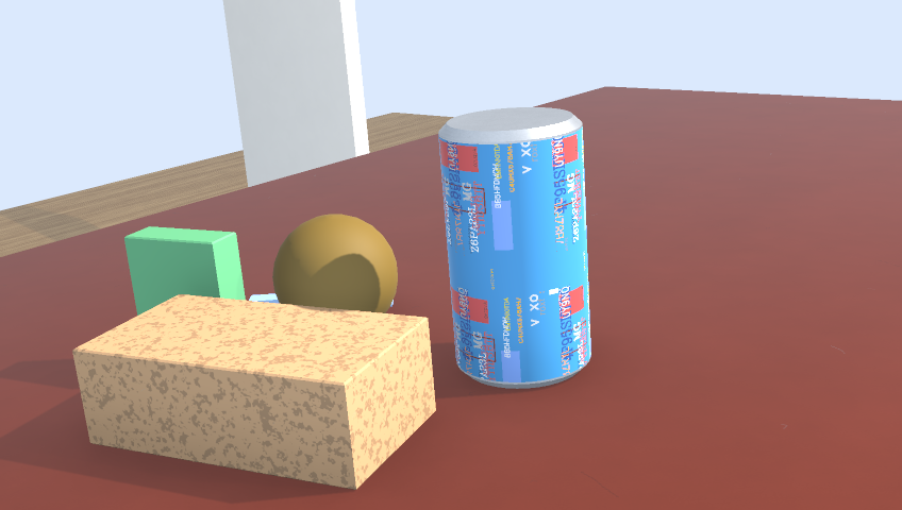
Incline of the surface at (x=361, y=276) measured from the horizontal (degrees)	76
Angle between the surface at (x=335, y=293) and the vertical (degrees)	1
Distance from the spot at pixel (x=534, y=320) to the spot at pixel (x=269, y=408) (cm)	12.9
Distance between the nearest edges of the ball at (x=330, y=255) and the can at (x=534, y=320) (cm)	4.5
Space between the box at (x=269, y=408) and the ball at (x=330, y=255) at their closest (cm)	4.0
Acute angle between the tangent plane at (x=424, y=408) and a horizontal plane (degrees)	90
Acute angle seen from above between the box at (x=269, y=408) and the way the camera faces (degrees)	64
